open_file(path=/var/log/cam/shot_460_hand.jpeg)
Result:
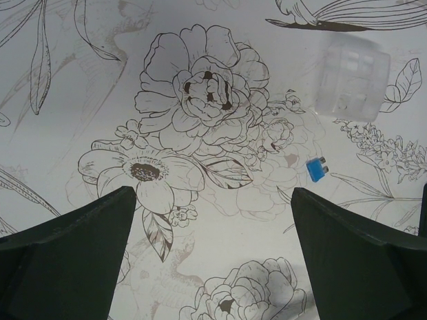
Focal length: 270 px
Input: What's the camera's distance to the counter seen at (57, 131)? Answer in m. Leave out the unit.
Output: 0.202
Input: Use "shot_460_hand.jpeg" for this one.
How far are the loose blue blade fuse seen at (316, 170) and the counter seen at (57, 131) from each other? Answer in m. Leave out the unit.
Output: 0.221
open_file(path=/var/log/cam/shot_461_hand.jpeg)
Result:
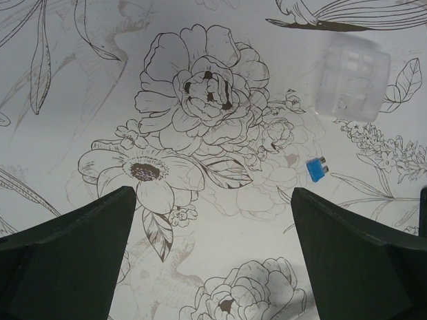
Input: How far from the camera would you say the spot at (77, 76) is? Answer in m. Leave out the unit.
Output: 0.197
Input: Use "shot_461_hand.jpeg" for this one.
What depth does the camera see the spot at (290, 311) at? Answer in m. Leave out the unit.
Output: 0.279
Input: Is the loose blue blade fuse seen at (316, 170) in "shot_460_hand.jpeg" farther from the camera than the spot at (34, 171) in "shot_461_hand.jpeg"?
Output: yes
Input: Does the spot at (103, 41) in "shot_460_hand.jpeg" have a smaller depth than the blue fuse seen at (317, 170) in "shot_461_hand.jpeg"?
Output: yes
